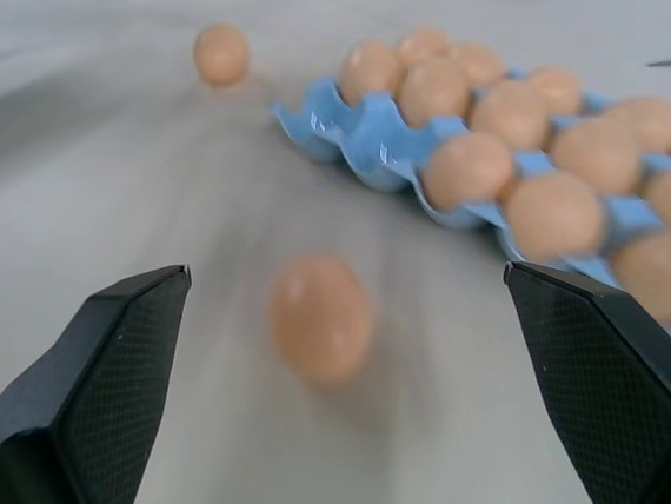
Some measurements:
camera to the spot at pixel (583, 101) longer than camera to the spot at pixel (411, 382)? yes
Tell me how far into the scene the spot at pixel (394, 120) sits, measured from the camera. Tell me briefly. Roughly 27cm.
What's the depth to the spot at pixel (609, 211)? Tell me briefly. Estimated at 21cm.
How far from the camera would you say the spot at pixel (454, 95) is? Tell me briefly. 27cm or so.
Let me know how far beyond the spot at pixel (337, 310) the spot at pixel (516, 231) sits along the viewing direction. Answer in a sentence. It's 5cm farther away.
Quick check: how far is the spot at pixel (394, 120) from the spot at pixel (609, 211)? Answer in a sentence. I'd say 12cm.
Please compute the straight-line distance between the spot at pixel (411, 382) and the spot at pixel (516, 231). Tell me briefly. ~9cm
